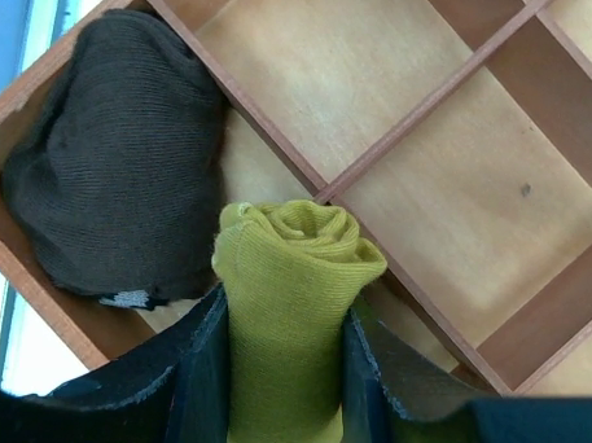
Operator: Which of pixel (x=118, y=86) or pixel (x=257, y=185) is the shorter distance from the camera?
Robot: Should be pixel (x=118, y=86).
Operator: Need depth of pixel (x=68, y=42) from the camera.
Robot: About 153 millimetres.
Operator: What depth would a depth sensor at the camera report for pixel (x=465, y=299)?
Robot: Pixel (x=465, y=299) sits about 195 millimetres away.
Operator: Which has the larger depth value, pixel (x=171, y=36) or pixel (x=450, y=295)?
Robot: That would be pixel (x=450, y=295).
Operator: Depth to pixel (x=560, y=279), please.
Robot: Somewhere near 190 millimetres.
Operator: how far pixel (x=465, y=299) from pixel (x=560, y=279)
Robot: roughly 37 millimetres
